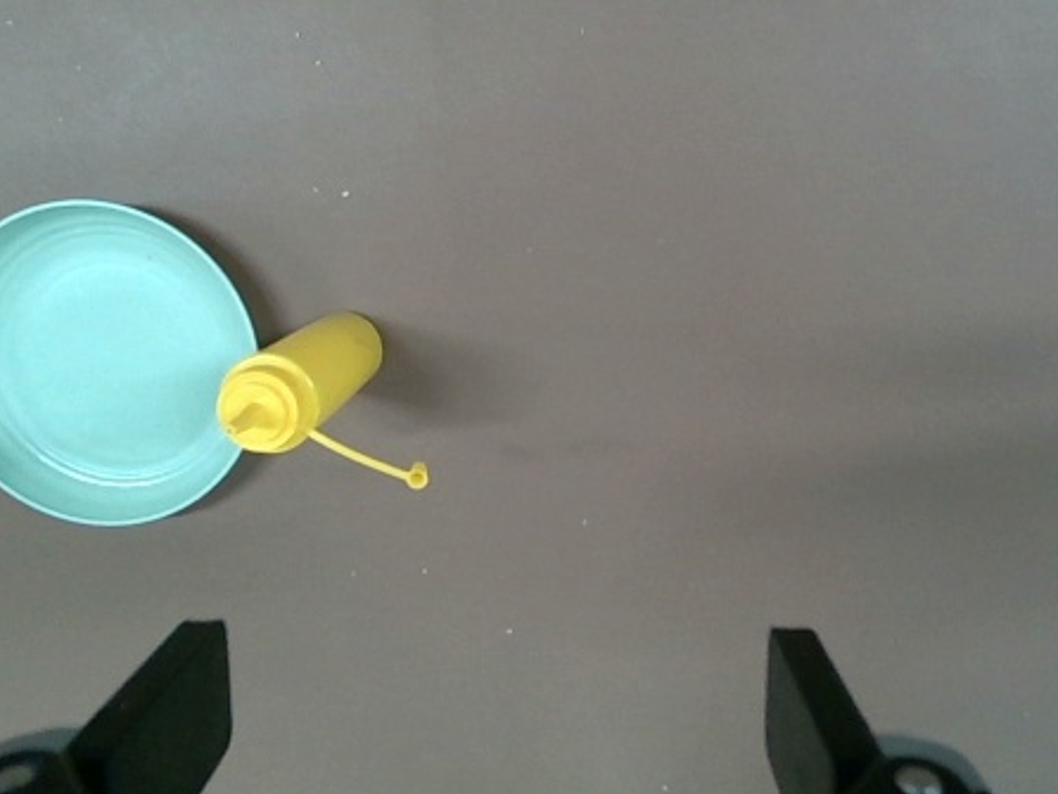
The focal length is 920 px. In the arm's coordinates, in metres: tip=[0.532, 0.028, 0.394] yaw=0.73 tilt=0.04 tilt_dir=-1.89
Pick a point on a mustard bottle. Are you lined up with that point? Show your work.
Mustard bottle: at (302, 380)
Going straight down, the gripper lands at: (565, 325)
Gap right in the image ≈ -0.117 m
Gap up in the image ≈ -0.003 m
Image right, in the arm's axes = (cos(yaw), sin(yaw)) = (cos(0.73), sin(0.73)) = (0.745, 0.667)
Image up, in the arm's axes = (-sin(yaw), cos(yaw)) = (-0.667, 0.745)
Move = gap right × image right + gap up × image up = -0.117 × (0.745, 0.667) + (-0.003) × (-0.667, 0.745) = (-0.085, -0.080) m
Target = tip + move = (0.532, 0.028) + (-0.085, -0.080) = (0.447, -0.052) m
Distance to move = √((-0.085)² + (-0.080)²) = 0.117 m
Lined up (within 0.02 m)? 0.117 ≥ 0.02, so no
